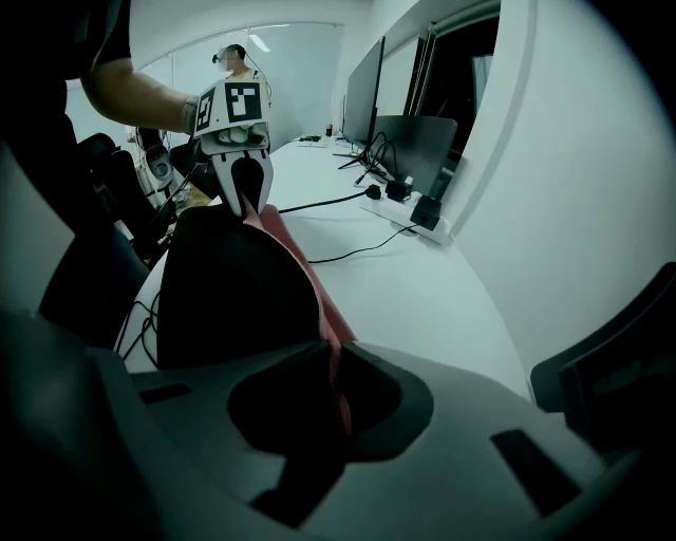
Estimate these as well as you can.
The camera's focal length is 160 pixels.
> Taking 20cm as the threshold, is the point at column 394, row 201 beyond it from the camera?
yes
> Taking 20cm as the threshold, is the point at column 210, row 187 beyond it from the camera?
yes
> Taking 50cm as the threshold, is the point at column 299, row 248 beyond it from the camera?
no
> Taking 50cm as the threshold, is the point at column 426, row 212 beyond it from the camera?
no
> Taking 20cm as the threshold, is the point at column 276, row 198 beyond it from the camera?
yes
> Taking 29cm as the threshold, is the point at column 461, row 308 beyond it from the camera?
no
